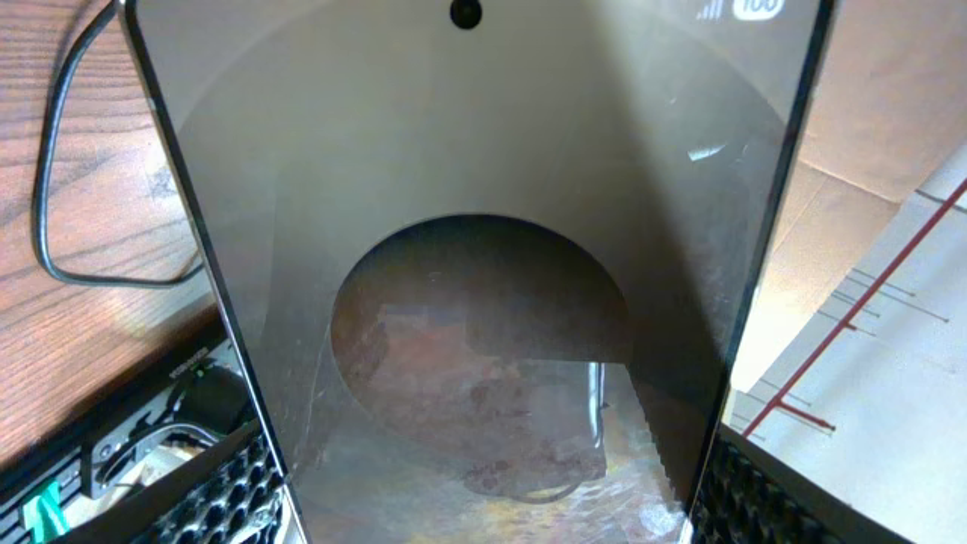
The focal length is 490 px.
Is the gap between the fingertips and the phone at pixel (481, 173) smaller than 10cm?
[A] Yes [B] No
[A]
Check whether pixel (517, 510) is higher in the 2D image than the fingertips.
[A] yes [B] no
[B]
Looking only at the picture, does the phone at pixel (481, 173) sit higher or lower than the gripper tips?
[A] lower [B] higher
[B]
